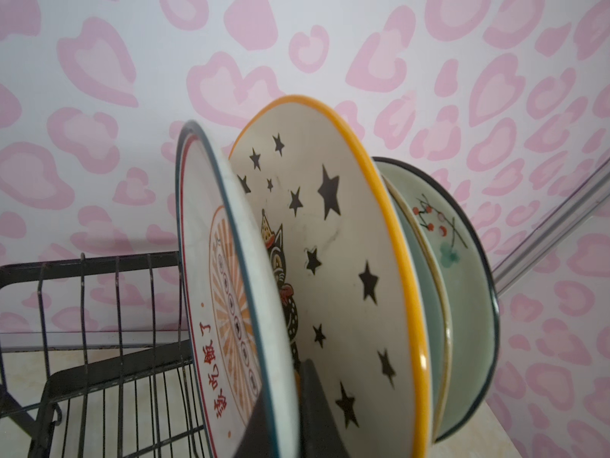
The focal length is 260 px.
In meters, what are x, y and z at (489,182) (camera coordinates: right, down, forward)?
(0.288, -0.068, 0.423)

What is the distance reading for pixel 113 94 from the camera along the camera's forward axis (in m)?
0.23

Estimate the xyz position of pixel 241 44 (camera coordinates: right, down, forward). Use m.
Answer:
(-0.060, -0.162, 0.237)

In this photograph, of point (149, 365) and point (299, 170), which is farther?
point (149, 365)

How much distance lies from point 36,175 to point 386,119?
1.283 ft

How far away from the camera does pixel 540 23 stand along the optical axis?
30.0cm

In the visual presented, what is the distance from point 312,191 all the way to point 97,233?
0.32 meters

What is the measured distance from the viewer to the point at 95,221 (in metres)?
0.29

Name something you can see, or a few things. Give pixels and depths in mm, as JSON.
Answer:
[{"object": "mostly hidden cream-rimmed plate", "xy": [432, 317], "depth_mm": 115}]

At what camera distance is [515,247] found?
1.811ft

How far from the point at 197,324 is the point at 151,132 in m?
0.19

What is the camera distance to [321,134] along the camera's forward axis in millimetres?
101

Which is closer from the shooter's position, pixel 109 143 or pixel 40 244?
pixel 109 143

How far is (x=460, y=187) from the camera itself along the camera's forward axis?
414 mm

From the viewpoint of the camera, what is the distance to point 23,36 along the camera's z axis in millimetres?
192

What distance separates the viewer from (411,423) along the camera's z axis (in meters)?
0.07

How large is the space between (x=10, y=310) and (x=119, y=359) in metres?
0.18

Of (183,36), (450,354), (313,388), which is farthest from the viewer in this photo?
(183,36)
